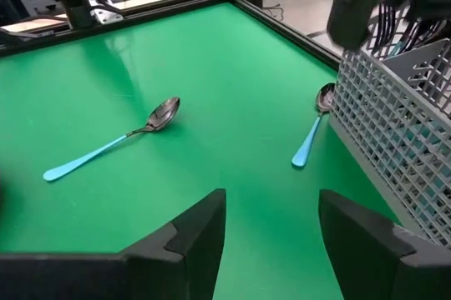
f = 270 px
how much further forward from the jaw tips to the spoon seen at x=164, y=112 28.8 centimeters
Is the spoon seen at x=164, y=112 positioned to the left or right of the gripper in this frame? left
